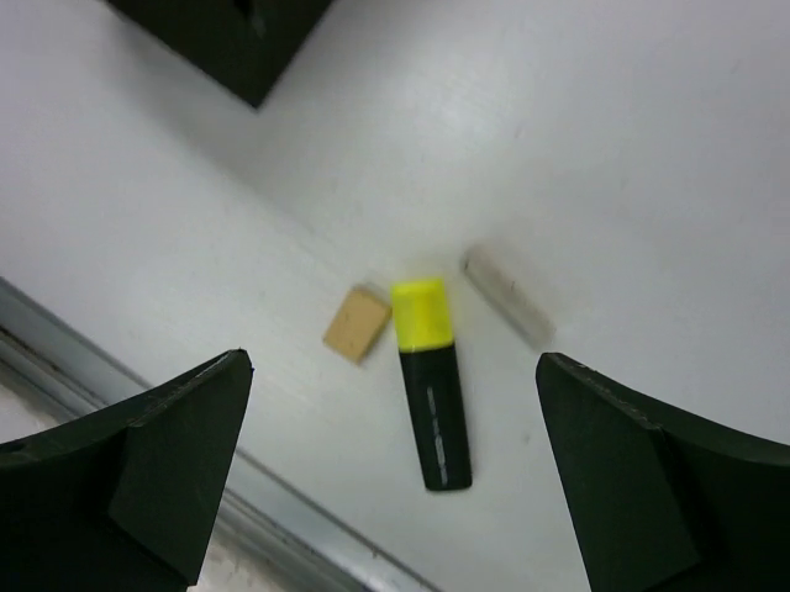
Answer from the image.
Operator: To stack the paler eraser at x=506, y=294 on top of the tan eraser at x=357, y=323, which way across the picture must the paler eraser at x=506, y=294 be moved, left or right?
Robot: left
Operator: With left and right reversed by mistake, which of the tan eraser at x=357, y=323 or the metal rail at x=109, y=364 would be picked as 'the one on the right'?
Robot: the metal rail
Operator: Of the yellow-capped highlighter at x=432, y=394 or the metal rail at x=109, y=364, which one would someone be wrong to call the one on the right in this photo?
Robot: the metal rail
